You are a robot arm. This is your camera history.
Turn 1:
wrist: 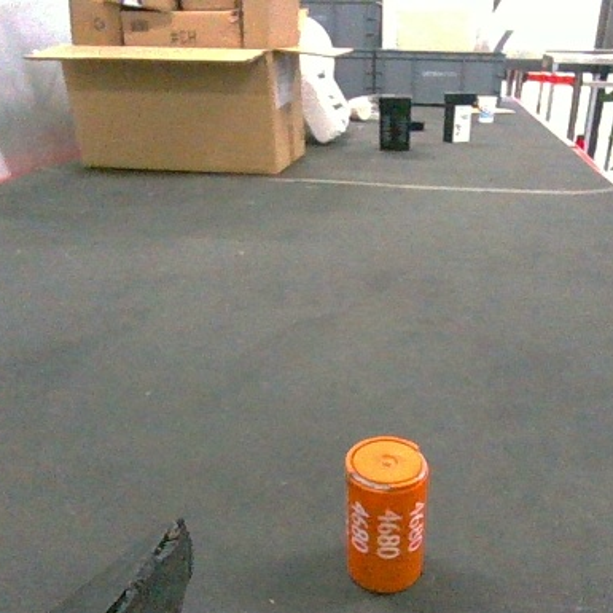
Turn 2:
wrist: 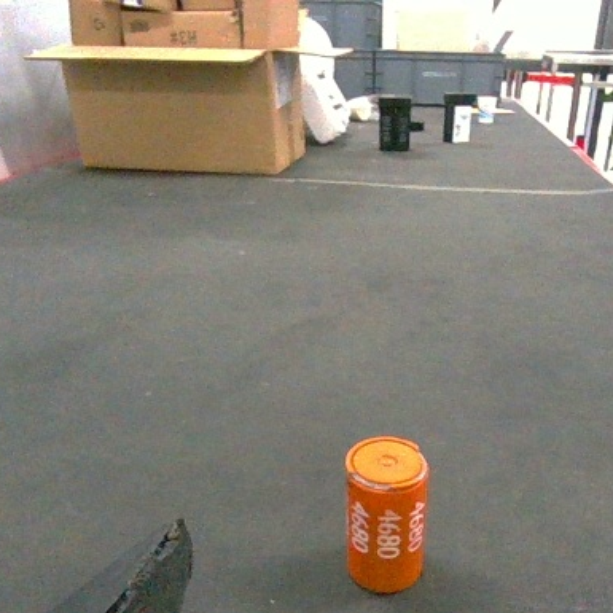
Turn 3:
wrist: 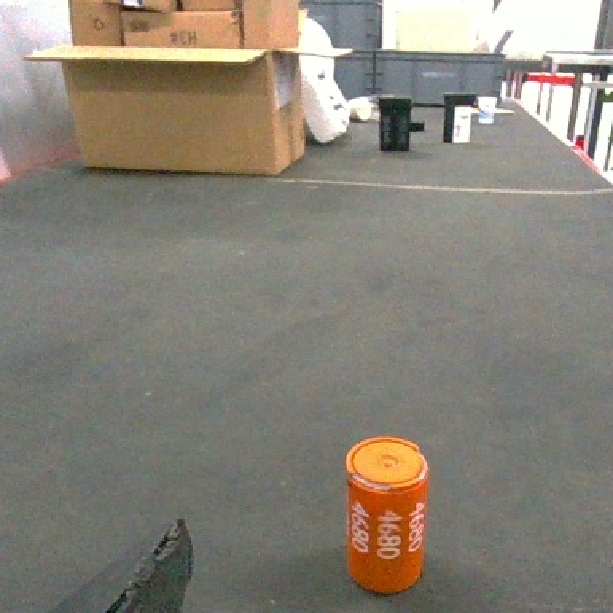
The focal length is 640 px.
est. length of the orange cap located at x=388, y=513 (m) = 0.09
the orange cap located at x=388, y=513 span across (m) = 0.04
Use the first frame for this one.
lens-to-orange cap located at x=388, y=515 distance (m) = 0.33
